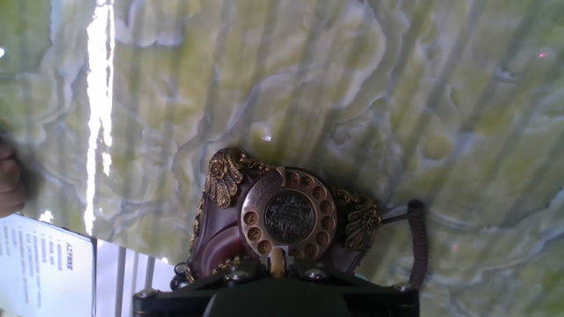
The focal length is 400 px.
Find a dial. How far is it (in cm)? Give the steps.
Position in the image: (289, 216)
Endpoints: (242, 211), (336, 214)
Size in the image = √((336 − 242)² + (214 − 211)²) = 94 px
Real size ≈ 8.1 cm
Depth = focal length × real size / size in the image = 400 × 8.1 / 94 = 34.5 cm
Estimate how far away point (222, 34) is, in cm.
36.1
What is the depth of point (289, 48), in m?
0.357
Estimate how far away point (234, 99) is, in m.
0.390
